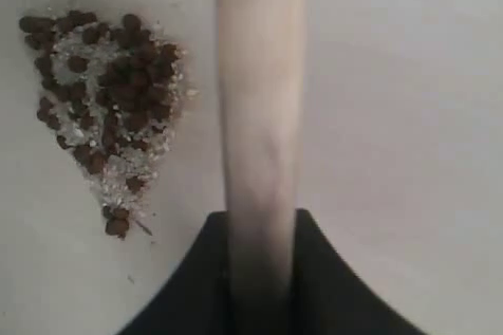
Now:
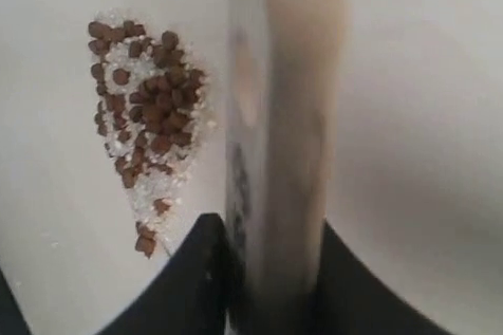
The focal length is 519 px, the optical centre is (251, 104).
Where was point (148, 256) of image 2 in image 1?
[122, 237]
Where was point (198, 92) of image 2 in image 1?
[173, 65]
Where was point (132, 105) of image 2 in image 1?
[100, 88]
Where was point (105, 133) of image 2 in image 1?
[56, 126]
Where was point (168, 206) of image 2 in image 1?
[144, 182]
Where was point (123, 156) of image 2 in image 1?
[85, 144]
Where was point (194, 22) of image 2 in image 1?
[161, 1]
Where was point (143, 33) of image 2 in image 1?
[95, 20]
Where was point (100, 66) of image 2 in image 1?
[47, 58]
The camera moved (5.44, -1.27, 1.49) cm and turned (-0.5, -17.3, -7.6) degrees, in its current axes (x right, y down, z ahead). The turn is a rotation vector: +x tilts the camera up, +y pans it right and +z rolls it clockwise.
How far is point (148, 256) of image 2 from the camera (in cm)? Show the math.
Match in image 1: (122, 237)
Lens distortion: small
Without the rotation = (122, 237) rotated by (0.5, 17.3, 7.6) degrees = (265, 221)
Parallax in x = 265 - 148 = 117 px
Pixels from centre = 265 - 251 = 14 px
Depth = (focal length * move right - pixels from centre * move ahead) / parallax = (519 * 5.44 - 14 * 1.49) / 117 = (2823.36 - 20.86) / 117 = 2802.5 / 117 = 24.0 cm
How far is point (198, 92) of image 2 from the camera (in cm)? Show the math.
Match in image 1: (173, 65)
Lens distortion: small
Without the rotation = (173, 65) rotated by (0.5, 17.3, 7.6) degrees = (337, 61)
Parallax in x = 337 - 198 = 139 px
Pixels from centre = 337 - 251 = 86 px
Depth = (focal length * move right - pixels from centre * move ahead) / parallax = (519 * 5.44 - 86 * 1.49) / 139 = (2823.36 - 128.14) / 139 = 2695.22 / 139 = 19.4 cm
